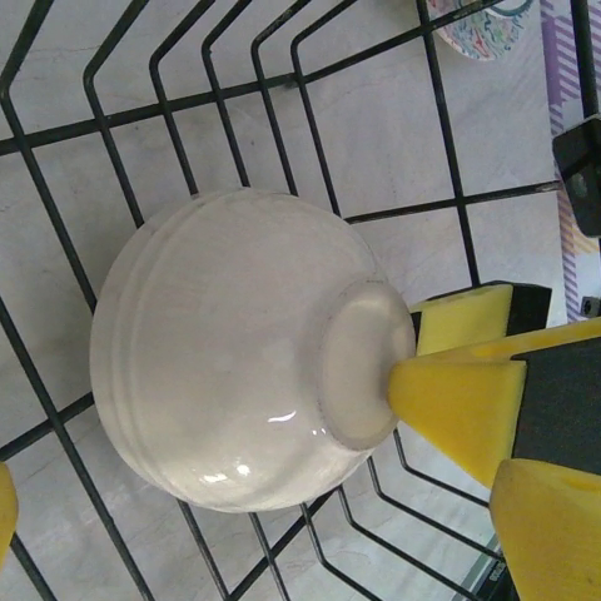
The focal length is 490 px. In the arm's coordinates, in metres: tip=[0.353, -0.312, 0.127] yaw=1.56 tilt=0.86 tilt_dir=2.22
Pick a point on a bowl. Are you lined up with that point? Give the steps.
Bowl: at (251, 331)
Spot straight below the gripper: (122, 439)
Gap right in the image ≈ 0.019 m
Gap up in the image ≈ 0.029 m
Image right, in the arm's axes = (cos(yaw), sin(yaw)) = (cos(1.56), sin(1.56)) = (0.011, 1.000)
Image up, in the arm's axes = (-sin(yaw), cos(yaw)) = (-1.000, 0.011)
Move = gap right · image right + gap up · image up = 0.019 · (0.011, 1.000) + 0.029 · (-1.000, 0.011) = (-0.029, 0.019) m
Goal = tip + move = (0.353, -0.312) + (-0.029, 0.019) = (0.324, -0.293) m
Length of the move = √((-0.029)² + 0.019²) = 0.035 m
Lined up (within 0.02 m)? 0.035 ≥ 0.02, so no
